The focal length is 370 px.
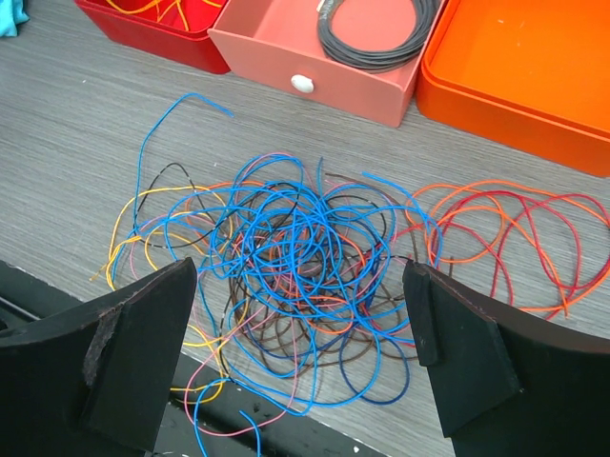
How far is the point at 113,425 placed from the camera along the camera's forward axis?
0.293 feet

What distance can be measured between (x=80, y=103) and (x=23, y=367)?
0.446m

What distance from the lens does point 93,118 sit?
16.16 inches

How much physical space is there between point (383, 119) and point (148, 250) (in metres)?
0.255

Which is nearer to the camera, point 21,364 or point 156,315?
point 21,364

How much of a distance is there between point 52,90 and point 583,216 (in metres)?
0.557

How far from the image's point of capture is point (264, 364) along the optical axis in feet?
1.041

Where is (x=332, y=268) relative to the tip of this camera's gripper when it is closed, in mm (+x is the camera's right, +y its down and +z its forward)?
(25, 16, 171)

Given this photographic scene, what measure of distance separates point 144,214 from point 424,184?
27.1 cm

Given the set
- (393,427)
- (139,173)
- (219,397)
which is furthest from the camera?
(139,173)

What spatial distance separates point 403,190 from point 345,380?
161 millimetres

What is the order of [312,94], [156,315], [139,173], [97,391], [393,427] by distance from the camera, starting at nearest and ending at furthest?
[97,391] → [156,315] → [393,427] → [312,94] → [139,173]

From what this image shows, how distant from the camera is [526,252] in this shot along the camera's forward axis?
0.986 feet

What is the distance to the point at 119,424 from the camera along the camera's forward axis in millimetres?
92

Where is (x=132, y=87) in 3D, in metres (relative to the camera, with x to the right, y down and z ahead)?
(-0.192, -0.156, 0.410)

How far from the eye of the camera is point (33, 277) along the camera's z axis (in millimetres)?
383

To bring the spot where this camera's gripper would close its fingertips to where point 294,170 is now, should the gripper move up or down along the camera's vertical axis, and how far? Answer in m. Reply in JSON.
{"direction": "up", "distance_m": 0.072}

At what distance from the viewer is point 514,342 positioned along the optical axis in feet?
0.249

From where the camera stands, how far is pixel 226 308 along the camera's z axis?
0.332 m

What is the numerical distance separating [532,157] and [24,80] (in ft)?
1.831

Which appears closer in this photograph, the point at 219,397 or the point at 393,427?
the point at 393,427

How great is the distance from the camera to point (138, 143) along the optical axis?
39.2 centimetres

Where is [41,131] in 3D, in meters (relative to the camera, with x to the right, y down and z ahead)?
(-0.302, -0.110, 0.420)

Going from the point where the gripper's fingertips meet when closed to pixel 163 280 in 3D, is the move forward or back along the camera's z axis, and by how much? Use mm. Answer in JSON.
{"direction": "back", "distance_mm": 30}

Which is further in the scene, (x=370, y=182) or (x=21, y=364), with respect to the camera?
(x=370, y=182)

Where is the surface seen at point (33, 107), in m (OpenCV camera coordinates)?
(-0.318, -0.141, 0.430)

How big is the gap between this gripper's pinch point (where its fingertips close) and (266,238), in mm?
185
